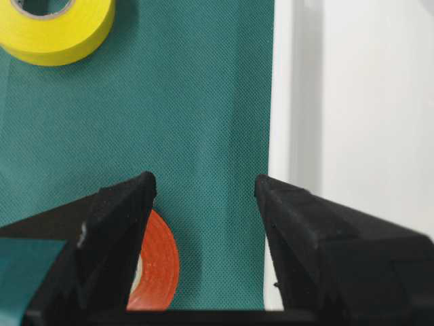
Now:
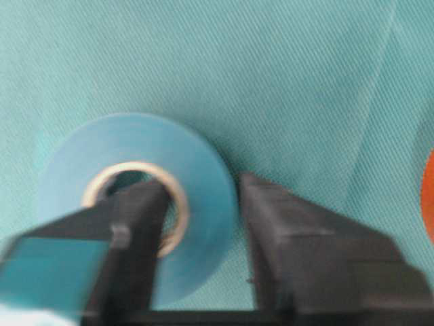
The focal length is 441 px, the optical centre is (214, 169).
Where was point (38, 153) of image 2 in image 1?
out of view
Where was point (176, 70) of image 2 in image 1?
out of view
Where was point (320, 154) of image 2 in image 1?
out of view
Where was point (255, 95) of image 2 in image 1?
out of view
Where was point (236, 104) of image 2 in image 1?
out of view
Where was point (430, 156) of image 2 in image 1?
hidden
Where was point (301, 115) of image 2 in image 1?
out of view
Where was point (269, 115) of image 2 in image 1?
out of view
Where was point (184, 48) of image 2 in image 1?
out of view
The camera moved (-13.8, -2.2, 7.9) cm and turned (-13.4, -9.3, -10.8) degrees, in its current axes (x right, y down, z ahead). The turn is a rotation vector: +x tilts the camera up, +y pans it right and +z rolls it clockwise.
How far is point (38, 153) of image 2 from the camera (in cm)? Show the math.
In image 1: out of view, so can't triangulate
Depth by eye ≈ 17.4 cm
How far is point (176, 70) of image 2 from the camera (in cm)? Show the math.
In image 1: out of view, so can't triangulate
Depth by eye ≈ 17.0 cm
